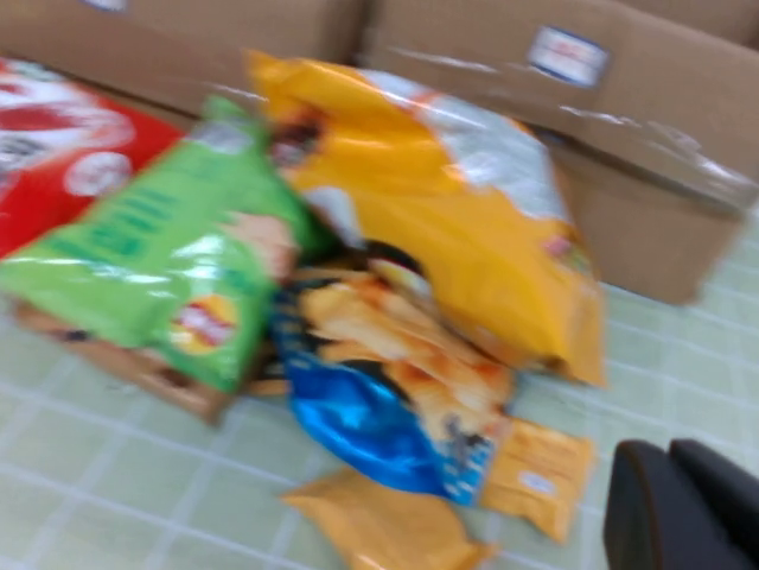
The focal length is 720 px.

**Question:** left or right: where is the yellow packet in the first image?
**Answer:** Right

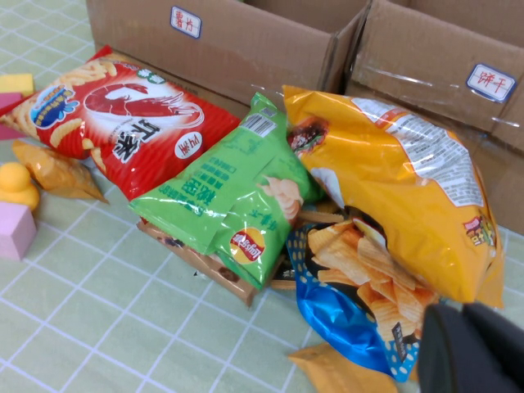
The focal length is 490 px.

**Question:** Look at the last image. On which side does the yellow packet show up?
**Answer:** Right

